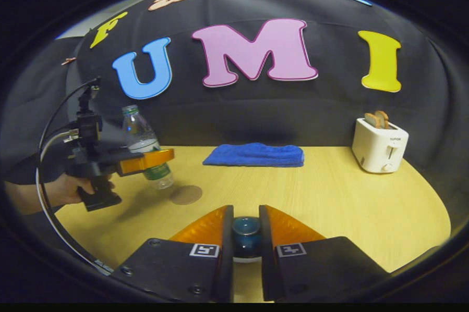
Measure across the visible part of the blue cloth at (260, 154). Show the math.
Real size ≈ 37.9 cm
Opposite edges: (211, 153), (304, 155)
Size in pixels = sqrt((304 - 211)^2 + (155 - 153)^2) = 93 px
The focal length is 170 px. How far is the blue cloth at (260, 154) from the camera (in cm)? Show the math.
Distance from the camera = focal length * real size / size in pixels = 170 * 37.9 / 93 = 69.3 cm
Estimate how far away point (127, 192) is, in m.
0.496
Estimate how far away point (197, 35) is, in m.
0.450
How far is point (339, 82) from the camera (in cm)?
47.6
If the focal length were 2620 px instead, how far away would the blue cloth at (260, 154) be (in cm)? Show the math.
Distance from the camera = focal length * real size / size in pixels = 2620 * 37.9 / 93 = 1067.7 cm
